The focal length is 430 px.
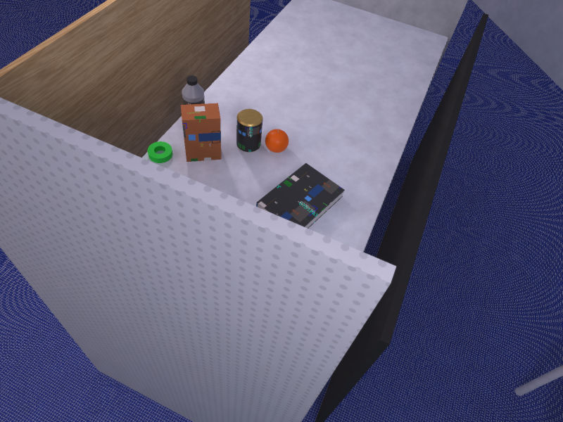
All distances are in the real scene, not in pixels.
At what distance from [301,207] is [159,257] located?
2.011 ft

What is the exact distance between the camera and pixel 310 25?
1.75m

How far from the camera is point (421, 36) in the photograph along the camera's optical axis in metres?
1.79

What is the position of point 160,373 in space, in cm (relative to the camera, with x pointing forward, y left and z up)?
(112.6, 31.8, -42.7)

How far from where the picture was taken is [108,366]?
1381 millimetres

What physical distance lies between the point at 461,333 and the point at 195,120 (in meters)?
1.38

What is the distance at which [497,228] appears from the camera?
2129 millimetres

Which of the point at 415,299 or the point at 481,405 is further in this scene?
the point at 415,299

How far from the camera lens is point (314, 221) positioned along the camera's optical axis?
1156mm

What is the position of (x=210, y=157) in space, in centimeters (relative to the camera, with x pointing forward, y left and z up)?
(124.3, 20.4, 15.6)

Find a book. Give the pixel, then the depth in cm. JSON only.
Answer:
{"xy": [302, 197], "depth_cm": 116.6}

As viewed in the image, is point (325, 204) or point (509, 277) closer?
point (325, 204)

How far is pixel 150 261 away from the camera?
59.7cm

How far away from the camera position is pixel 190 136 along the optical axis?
3.825 feet

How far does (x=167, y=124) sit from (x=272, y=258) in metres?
1.50

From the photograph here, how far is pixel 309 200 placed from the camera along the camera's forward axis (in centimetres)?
116.1

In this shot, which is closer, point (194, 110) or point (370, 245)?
point (194, 110)

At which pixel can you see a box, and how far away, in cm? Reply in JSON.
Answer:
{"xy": [201, 131], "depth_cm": 116.0}

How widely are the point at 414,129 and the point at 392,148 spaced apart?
1265 millimetres

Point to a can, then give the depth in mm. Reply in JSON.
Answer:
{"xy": [249, 130], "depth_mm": 1214}
